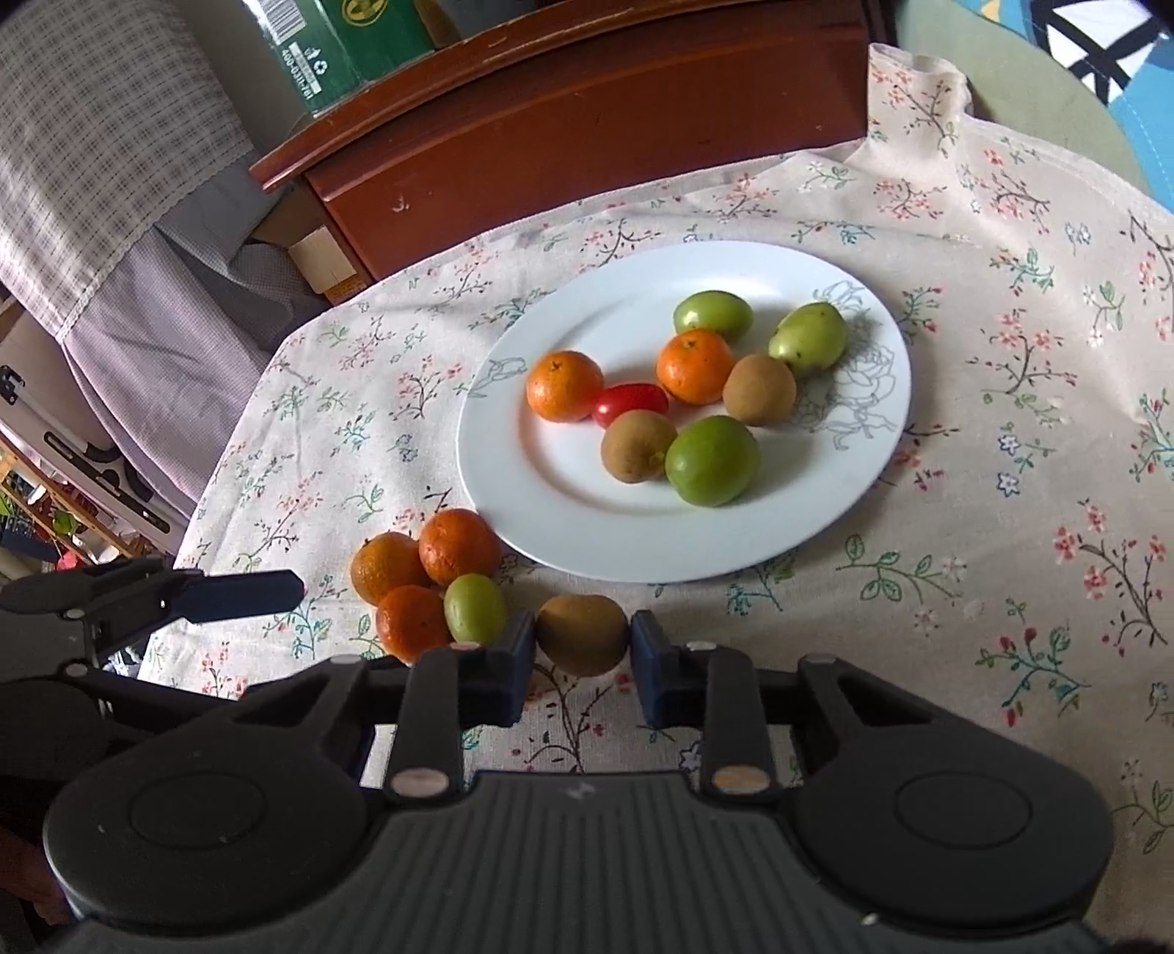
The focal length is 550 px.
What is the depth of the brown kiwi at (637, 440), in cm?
20.3
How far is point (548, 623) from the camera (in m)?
0.136
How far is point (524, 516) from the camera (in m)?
0.211
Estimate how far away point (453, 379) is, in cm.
30.9
